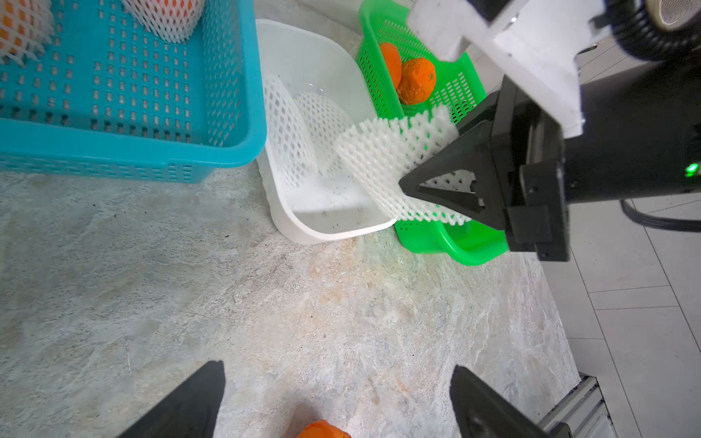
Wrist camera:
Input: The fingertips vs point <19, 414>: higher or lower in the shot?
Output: higher
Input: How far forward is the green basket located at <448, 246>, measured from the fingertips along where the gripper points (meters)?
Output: 0.175
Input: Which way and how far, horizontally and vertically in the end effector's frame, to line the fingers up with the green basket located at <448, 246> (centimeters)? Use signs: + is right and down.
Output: (12.1, 5.1)
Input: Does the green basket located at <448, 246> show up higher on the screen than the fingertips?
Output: yes
